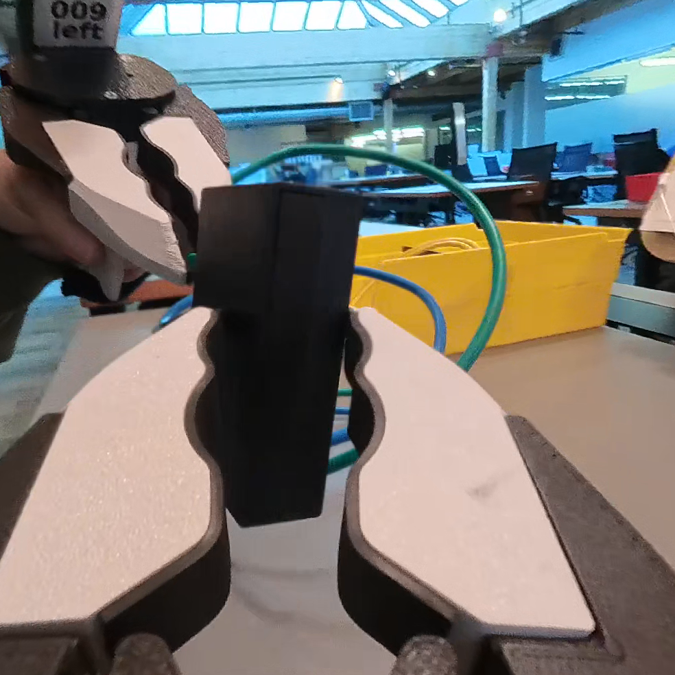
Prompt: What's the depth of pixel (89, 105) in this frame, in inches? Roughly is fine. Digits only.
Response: 9

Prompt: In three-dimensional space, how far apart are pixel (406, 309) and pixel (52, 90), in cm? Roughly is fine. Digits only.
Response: 35

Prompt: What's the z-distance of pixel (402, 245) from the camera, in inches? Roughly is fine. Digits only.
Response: 28

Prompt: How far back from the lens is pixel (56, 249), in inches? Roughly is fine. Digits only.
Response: 11

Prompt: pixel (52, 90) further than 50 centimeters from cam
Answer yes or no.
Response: No

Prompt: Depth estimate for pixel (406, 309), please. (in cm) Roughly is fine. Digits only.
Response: 51

